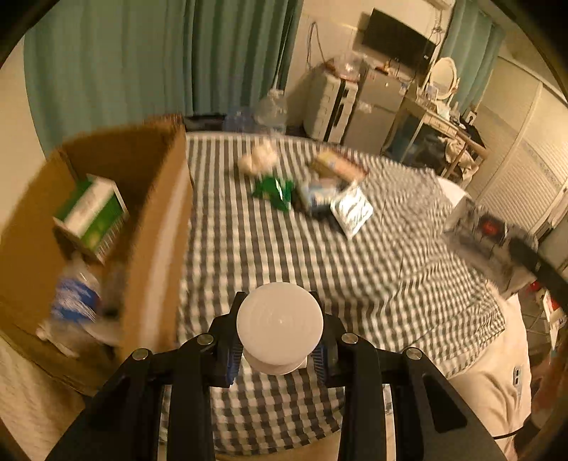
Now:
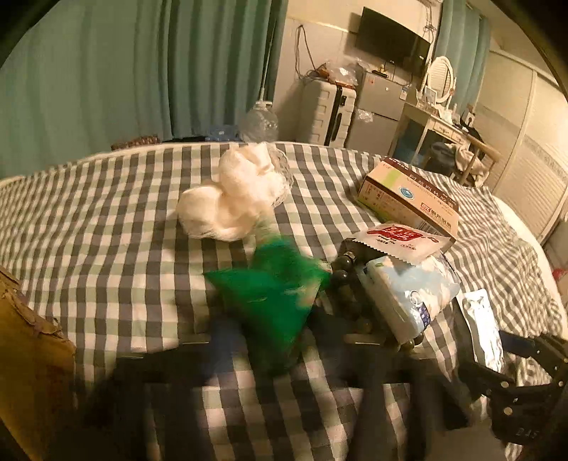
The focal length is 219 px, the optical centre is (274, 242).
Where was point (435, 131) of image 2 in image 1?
[430, 125]
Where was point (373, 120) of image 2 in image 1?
[372, 111]
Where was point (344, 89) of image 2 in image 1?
[348, 82]
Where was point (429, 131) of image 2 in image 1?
[424, 125]
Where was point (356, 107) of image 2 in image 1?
[357, 99]
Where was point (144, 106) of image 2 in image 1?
[171, 85]
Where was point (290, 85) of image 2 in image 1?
[301, 75]
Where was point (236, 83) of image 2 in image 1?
[254, 70]
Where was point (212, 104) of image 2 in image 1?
[231, 86]
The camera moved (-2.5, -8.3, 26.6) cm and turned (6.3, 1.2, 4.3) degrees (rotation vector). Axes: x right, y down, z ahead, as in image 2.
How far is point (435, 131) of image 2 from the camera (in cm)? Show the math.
Match in image 1: (430, 125)
Lens distortion: too large to triangulate
Depth by eye: about 120.3 cm
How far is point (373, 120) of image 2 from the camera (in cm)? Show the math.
Match in image 1: (372, 111)
Lens distortion: too large to triangulate
Depth by eye: about 122.3 cm
